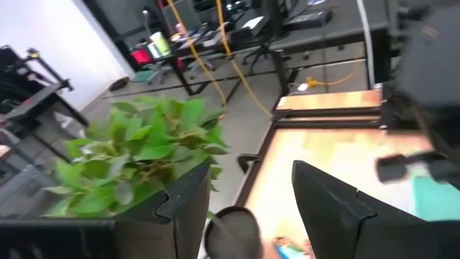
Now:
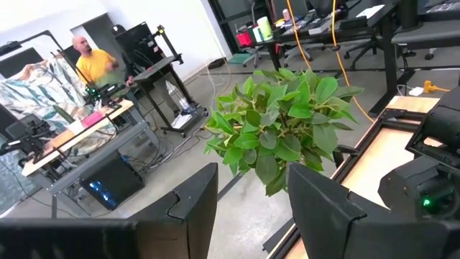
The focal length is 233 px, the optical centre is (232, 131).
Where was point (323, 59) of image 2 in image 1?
[225, 67]
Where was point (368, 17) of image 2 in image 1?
[251, 28]
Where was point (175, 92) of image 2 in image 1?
[71, 124]
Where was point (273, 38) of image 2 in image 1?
[171, 53]
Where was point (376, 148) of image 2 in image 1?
[275, 149]
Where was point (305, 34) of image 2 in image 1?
[201, 47]
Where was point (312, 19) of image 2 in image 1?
[205, 31]
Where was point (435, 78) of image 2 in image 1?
[314, 74]
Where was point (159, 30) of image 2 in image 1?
[30, 54]
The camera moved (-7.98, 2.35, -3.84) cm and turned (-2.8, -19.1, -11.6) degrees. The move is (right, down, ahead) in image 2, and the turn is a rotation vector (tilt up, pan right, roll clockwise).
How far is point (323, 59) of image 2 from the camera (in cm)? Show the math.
Same point in image 1: (225, 67)
Lens distortion: small
With the camera's turn undone = (225, 67) rotated by (2.8, 19.1, 11.6) degrees = (321, 59)
Disparity in x = 321 − 323 = -2 px, too small to triangulate
Depth by eye ≈ 399.2 cm
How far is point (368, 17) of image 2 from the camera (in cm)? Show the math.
Same point in image 1: (251, 28)
Lens distortion: small
With the camera's turn undone = (251, 28) rotated by (2.8, 19.1, 11.6) degrees = (361, 17)
Disparity in x = 361 − 368 = -7 px, too small to triangulate
Depth by eye ≈ 183.0 cm
